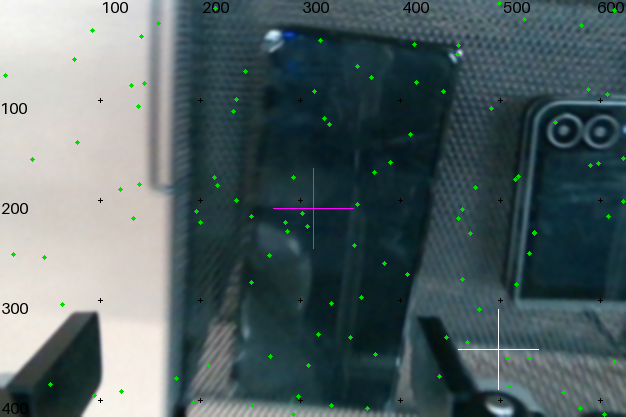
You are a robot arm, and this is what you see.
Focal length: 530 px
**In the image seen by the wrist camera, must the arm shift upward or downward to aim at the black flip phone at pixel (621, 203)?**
up

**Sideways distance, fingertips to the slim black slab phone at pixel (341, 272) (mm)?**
right: 29 mm

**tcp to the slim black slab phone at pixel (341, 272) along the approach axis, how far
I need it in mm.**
approx. 49 mm

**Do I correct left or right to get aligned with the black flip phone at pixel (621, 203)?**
right

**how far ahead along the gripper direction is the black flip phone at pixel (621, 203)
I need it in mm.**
approx. 36 mm

